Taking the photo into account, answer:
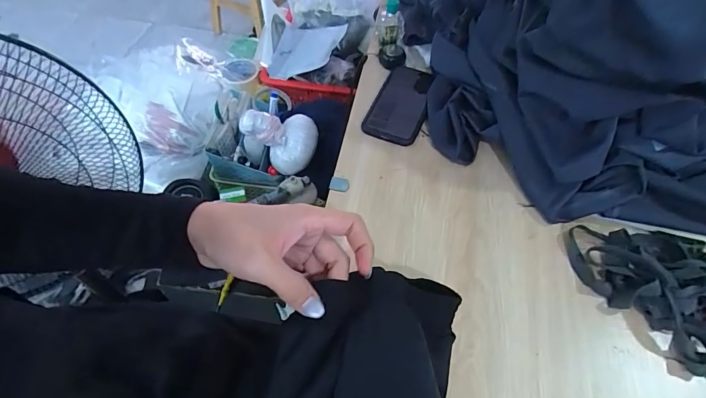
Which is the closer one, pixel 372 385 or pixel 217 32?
pixel 372 385

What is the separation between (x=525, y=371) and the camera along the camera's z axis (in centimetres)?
37.5

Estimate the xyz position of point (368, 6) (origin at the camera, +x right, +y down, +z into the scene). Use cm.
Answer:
(4.1, -49.7, 102.3)

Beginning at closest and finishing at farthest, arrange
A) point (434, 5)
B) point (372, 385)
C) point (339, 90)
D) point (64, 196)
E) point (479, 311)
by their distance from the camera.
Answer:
point (372, 385) → point (64, 196) → point (479, 311) → point (434, 5) → point (339, 90)

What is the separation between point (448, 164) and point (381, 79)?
0.195m

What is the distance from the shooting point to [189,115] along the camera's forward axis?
1217 mm

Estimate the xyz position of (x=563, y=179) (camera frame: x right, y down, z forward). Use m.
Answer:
(0.258, -0.024, 0.484)

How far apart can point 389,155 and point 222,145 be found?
1.449ft

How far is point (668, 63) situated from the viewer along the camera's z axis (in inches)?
16.20

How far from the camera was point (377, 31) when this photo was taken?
644 mm

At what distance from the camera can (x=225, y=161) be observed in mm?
818

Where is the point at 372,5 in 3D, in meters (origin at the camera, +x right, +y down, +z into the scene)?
(0.052, -0.500, 1.023)

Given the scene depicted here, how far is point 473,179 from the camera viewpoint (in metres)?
0.508

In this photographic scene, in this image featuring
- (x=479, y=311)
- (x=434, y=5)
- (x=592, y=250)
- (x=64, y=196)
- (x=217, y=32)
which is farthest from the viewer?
(x=217, y=32)

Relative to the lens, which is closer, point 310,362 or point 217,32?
point 310,362

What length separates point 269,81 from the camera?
0.949 metres

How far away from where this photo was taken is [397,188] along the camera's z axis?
499 mm

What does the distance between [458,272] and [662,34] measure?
1.086 ft

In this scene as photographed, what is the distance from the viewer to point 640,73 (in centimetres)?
42.0

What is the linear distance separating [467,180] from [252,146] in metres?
0.479

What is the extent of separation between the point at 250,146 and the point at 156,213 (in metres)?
0.494

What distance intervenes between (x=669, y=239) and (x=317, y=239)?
1.361ft

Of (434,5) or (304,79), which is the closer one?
(434,5)
